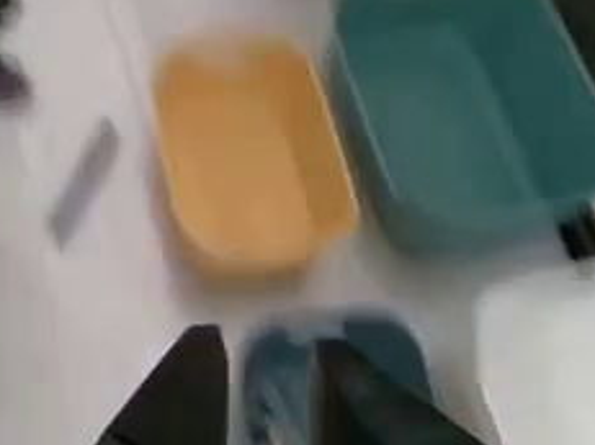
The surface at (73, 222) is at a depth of 52.6 cm.
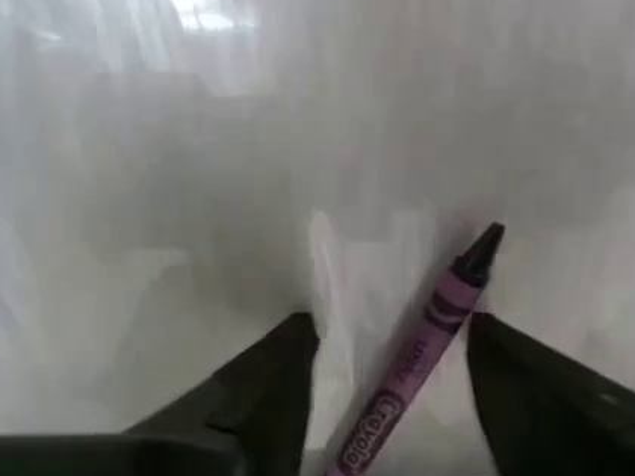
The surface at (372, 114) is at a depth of 7.7 cm.
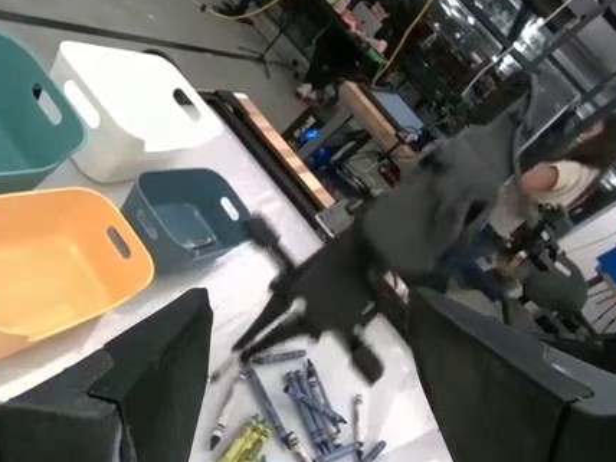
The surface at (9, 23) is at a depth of 174.6 cm.
